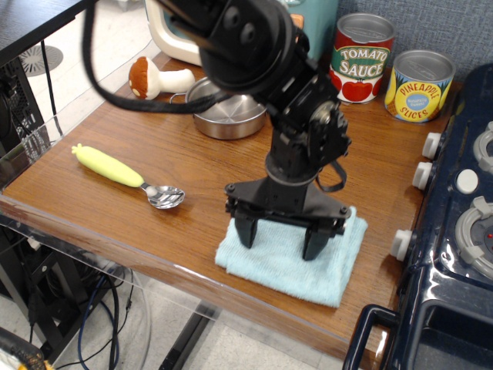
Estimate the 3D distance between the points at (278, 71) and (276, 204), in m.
0.169
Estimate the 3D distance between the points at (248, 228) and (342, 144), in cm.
11.8
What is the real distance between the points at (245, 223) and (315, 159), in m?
0.106
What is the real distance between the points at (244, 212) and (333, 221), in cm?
7.3
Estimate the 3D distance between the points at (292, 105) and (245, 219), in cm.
15.2
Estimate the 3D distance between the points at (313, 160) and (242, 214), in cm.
9.9
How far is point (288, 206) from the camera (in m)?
0.361
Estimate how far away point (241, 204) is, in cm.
38.3
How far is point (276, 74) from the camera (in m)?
0.207
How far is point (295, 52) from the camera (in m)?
0.209
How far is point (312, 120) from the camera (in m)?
0.272
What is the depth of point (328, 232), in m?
0.374
